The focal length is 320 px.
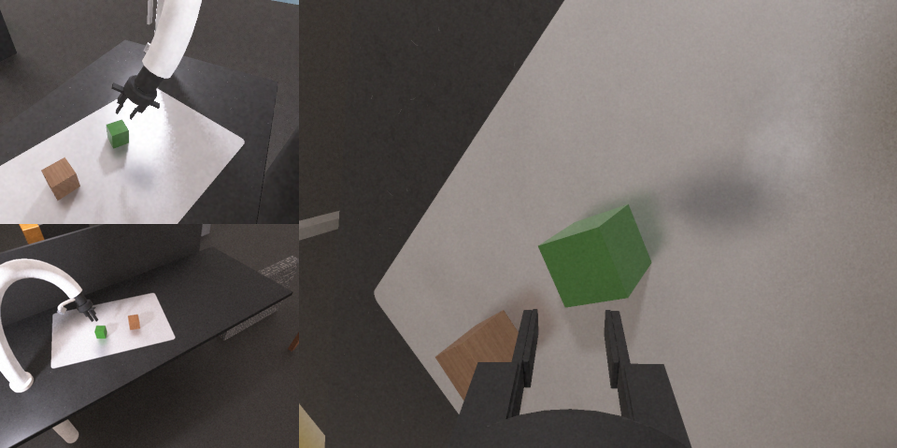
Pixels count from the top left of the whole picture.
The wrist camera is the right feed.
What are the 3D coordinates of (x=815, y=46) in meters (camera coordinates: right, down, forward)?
(0.099, -0.082, 0.157)

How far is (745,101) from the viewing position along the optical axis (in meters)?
0.174

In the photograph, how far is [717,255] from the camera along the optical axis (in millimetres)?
205

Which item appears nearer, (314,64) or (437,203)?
(437,203)

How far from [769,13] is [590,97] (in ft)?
0.328

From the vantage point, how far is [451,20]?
23.3cm

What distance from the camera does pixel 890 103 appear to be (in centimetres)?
15.3

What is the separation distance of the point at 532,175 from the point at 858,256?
0.666 ft

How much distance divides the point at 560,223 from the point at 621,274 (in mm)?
81

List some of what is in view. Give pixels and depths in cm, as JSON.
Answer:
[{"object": "block", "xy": [597, 257], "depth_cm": 18.3}, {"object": "cube", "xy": [479, 349], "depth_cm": 26.9}]

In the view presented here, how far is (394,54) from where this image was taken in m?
0.266

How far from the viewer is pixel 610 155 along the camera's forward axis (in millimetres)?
213

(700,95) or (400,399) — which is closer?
(700,95)

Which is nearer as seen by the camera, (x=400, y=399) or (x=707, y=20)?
(x=707, y=20)

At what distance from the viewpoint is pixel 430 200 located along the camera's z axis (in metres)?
0.306

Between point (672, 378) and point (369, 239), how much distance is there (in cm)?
37.3

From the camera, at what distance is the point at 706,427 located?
0.249m

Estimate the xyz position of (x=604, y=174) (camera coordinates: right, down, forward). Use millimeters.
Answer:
(4, -33, 219)
